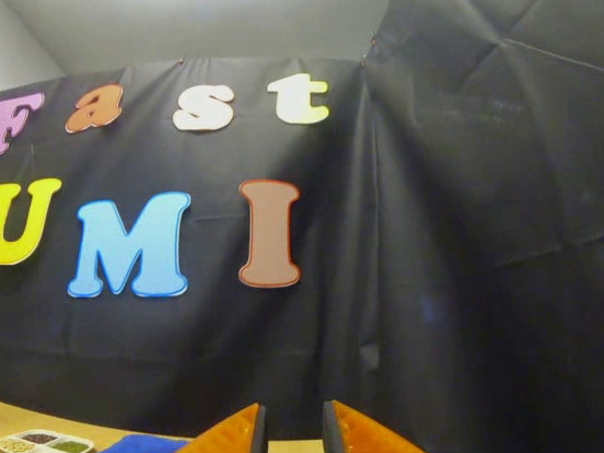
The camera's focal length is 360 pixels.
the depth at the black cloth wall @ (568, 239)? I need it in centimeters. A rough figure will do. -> The black cloth wall @ (568, 239) sits about 37 centimeters away.
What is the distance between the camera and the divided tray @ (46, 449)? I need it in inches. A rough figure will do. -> I'd estimate 14 inches.
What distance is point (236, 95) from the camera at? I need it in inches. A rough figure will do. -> 43 inches from the camera.
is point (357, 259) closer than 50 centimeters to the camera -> no
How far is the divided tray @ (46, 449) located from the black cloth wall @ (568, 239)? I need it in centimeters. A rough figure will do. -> Looks like 86 centimeters.
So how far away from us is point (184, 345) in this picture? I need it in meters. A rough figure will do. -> I'd say 0.74 meters.
